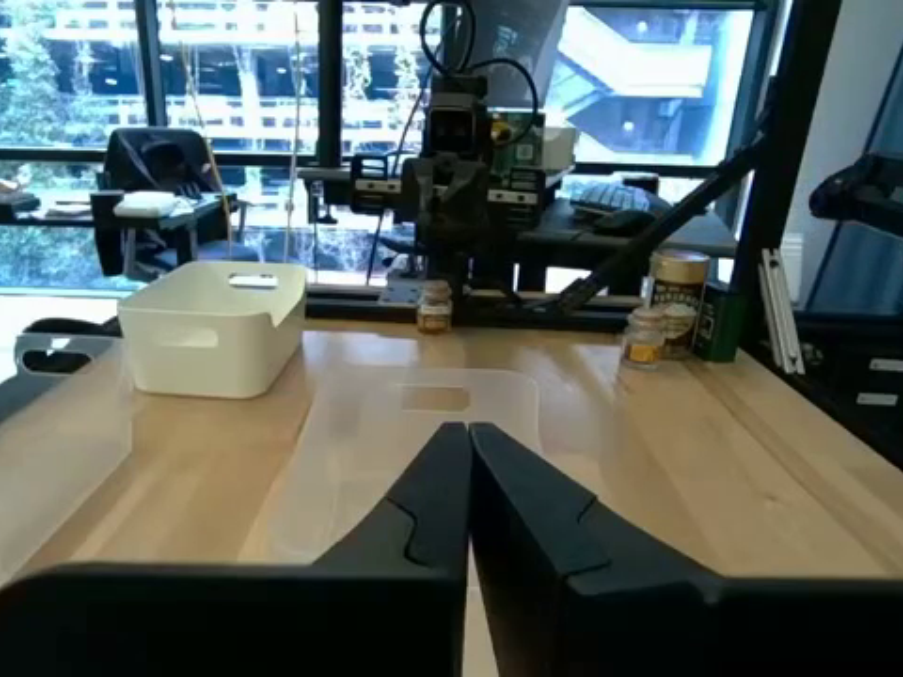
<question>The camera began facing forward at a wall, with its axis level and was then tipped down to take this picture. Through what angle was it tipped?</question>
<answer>21°.</answer>
